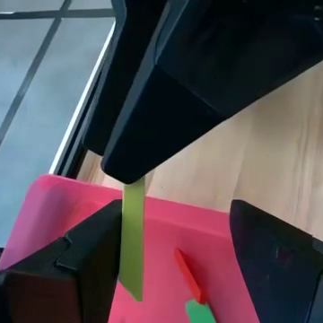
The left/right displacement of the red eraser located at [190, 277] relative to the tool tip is 20 millimetres to the right.
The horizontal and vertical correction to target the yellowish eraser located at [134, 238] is 17 millimetres to the left and 0 millimetres down.
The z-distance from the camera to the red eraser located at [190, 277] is 255 millimetres.
